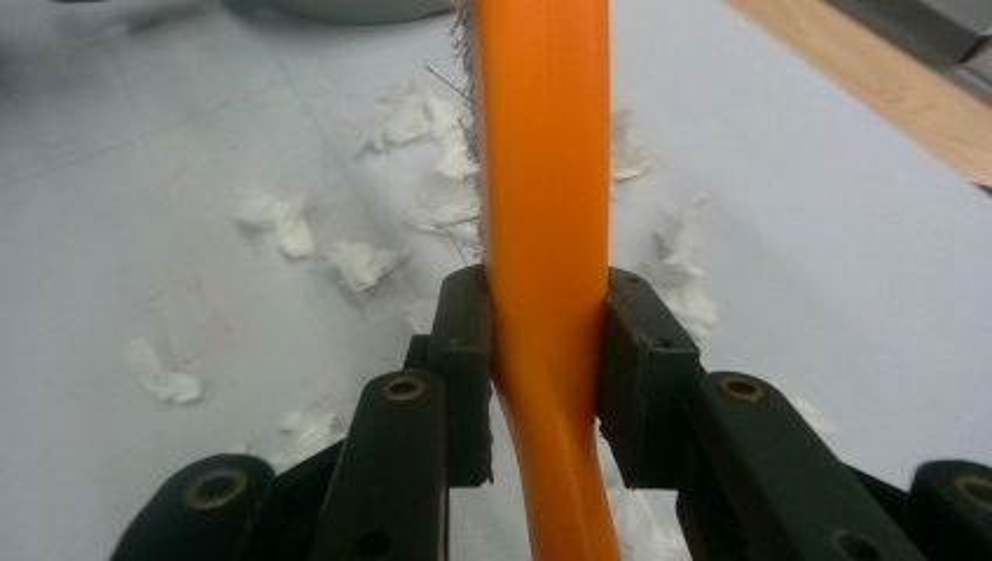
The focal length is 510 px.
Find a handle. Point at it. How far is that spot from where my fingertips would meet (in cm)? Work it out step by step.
Where the fingertips would meet: pixel (535, 309), depth: about 11.2 cm
Handle: pixel (546, 234), depth: about 8.7 cm
Ahead = object depth - fingertip depth = 8.7 - 11.2 = -2.5 cm
Right of the fingertips: about 0.0 cm
Down from the fingertips: about -1.4 cm
Total distance = sqrt(ahead^2 + right^2 + down^2) = sqrt((-2.5)^2 + 0.0^2 + (-1.4)^2) = 2.9 cm
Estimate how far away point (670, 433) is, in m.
0.077
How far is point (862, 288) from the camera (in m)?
0.251
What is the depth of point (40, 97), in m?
0.315
